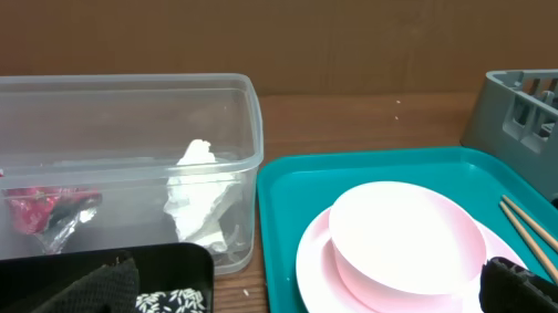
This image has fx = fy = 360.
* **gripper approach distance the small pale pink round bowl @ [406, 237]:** 0.182m
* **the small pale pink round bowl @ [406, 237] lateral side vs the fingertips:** right
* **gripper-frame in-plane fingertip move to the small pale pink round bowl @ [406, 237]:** 0.086m right and 0.144m down
